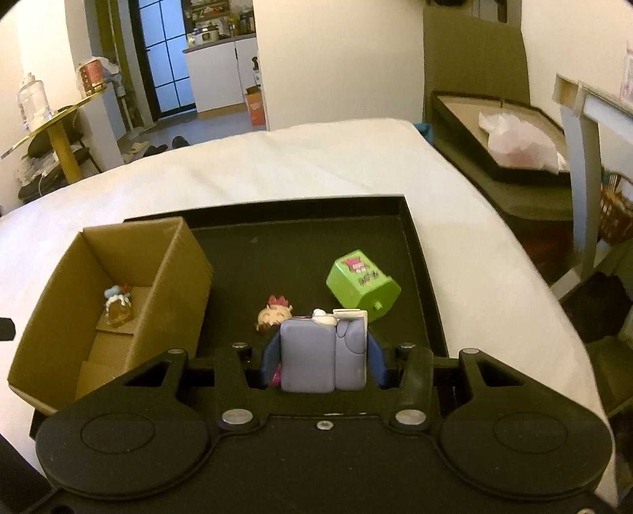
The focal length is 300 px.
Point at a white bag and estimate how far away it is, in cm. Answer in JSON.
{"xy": [515, 143], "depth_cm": 44.4}
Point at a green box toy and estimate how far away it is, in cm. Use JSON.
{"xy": [357, 282], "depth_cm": 24.5}
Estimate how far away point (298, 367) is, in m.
0.12
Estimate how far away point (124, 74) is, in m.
2.09
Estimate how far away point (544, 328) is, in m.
0.23
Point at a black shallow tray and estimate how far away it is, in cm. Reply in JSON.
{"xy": [262, 248], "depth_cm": 34.2}
